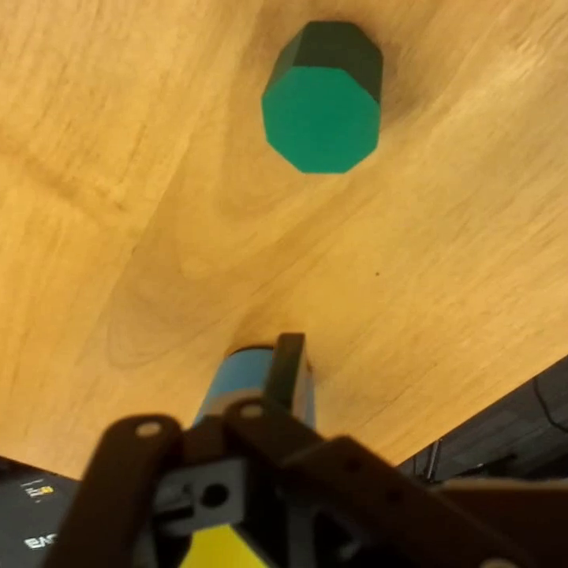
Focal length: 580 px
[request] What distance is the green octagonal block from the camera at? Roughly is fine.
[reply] about 18 centimetres
